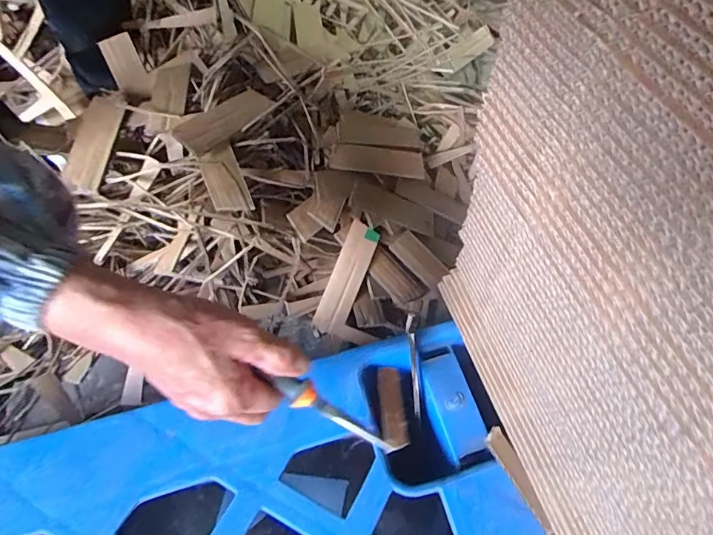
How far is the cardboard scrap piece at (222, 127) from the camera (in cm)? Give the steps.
Endpoints: (182, 145), (269, 99)
True span ~ 11.3 cm
Span in the image = sqrt((269 - 182)**2 + (145 - 99)**2) = 98 px
Focal length ~ 450 px
Depth = focal length * true span / span in the image = 450 * 11.3 / 98 = 51.9 cm
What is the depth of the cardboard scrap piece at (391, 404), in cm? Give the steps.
Endpoints: (386, 367), (396, 450)
True span ~ 6.5 cm
Span in the image = sqrt((396 - 386)**2 + (450 - 367)**2) = 84 px
Depth = focal length * true span / span in the image = 450 * 6.5 / 84 = 34.8 cm
